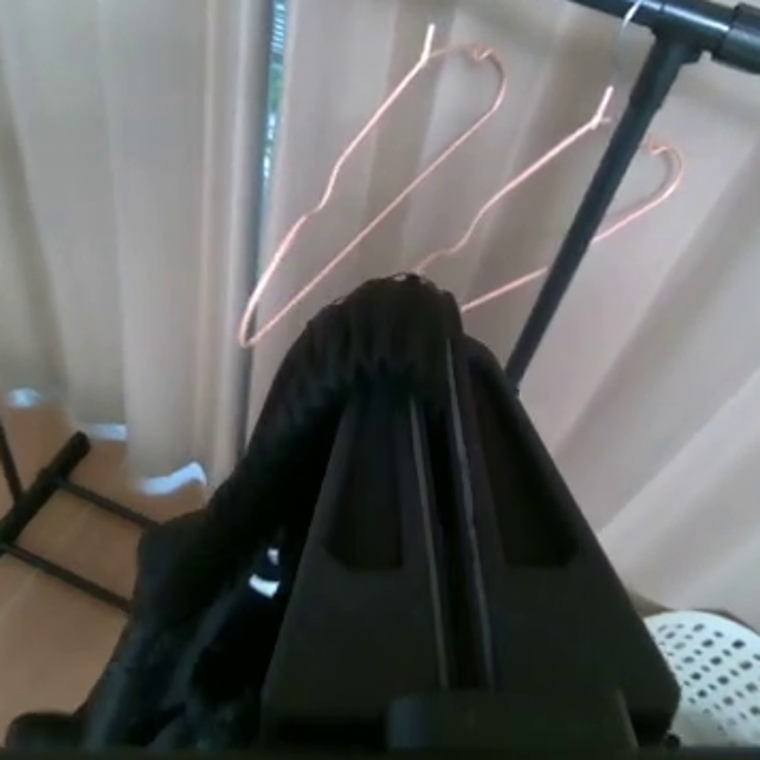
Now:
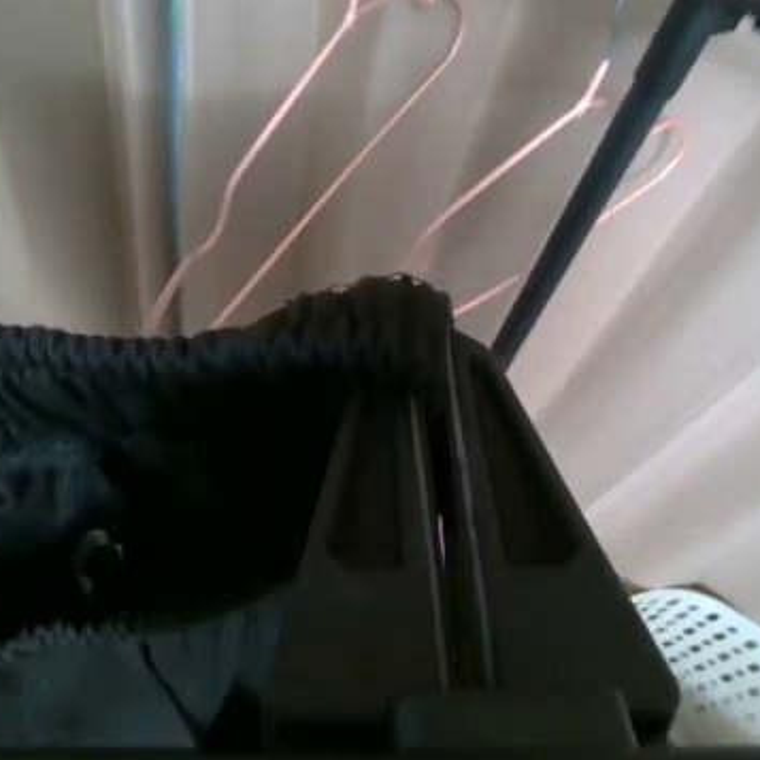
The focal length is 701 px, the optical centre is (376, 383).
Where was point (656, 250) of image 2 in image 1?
[667, 271]
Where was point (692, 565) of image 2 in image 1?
[711, 582]
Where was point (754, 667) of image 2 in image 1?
out of view
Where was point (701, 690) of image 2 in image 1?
[731, 724]
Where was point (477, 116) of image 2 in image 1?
[514, 155]
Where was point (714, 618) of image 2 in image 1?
[739, 645]
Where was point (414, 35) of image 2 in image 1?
[464, 86]
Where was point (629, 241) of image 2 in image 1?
[643, 263]
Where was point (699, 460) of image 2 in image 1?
[713, 472]
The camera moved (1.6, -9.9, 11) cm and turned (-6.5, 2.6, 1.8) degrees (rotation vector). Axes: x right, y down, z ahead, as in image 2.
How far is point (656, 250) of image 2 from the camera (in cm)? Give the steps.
Same point in image 1: (667, 271)
Lens distortion: small
Without the rotation = (667, 271) rotated by (6.5, -2.6, -1.8) degrees = (632, 182)
Parallax in y = 182 - 250 = -68 px
Pixels from centre = 182 - 383 = -201 px
Depth = (focal length * move down - pixels from centre * move ahead) / parallax = (701 * (-9.9) - (-201) * 11) / (-68) = (-6939.9 - (-2211)) / (-68) = -4728.9 / (-68) = 69.5 cm
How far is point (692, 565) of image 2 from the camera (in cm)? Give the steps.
Same point in image 1: (711, 582)
Lens distortion: small
Without the rotation = (711, 582) rotated by (6.5, -2.6, -1.8) degrees = (670, 486)
Parallax in y = 486 - 565 = -79 px
Pixels from centre = 486 - 383 = 103 px
Depth = (focal length * move down - pixels from centre * move ahead) / parallax = (701 * (-9.9) - 103 * 11) / (-79) = (-6939.9 - 1133) / (-79) = -8072.9 / (-79) = 102.2 cm
